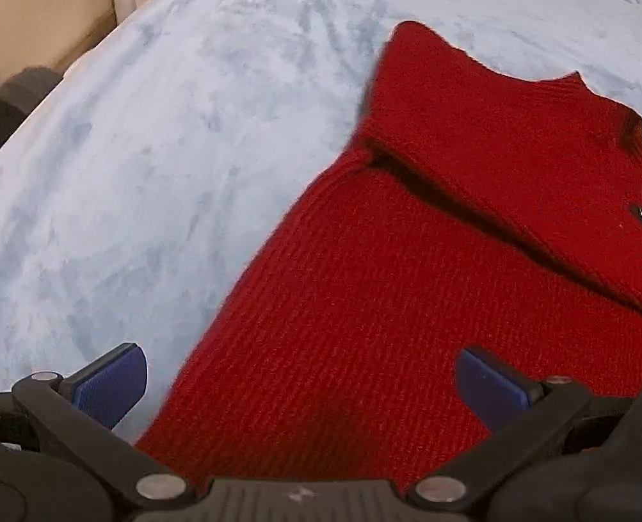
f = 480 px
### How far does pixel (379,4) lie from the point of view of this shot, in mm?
roughly 484 millimetres

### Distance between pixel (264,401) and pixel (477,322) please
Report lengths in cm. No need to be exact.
roughly 14 centimetres

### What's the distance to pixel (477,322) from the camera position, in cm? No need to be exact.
roughly 29 centimetres

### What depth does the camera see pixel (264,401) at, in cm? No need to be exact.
roughly 23 centimetres

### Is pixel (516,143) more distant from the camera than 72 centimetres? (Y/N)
N

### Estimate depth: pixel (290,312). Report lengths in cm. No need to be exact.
roughly 26 centimetres

